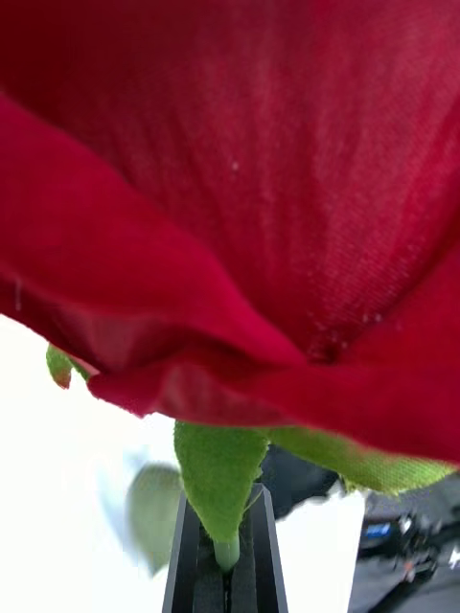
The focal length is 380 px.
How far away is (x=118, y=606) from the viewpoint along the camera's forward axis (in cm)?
32.2

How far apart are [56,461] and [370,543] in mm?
950

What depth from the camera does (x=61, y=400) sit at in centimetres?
38.5

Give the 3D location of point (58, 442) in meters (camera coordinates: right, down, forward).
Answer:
(-0.162, 0.130, 0.358)

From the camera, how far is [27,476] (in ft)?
1.044

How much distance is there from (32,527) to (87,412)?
122mm

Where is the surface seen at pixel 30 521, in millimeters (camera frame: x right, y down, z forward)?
(-160, 175, 301)

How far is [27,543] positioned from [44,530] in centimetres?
1.6

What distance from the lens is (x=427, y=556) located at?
92.3cm

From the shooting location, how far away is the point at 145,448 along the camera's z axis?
443mm

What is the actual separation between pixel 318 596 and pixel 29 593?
46.2 cm

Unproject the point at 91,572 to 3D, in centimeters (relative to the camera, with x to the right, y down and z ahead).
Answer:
(-11.7, 22.9, 31.9)

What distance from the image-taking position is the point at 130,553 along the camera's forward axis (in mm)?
357

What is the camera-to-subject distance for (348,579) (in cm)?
65.8

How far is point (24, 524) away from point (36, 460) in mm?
52

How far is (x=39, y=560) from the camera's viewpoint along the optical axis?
293 millimetres

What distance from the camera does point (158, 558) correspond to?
0.378 meters
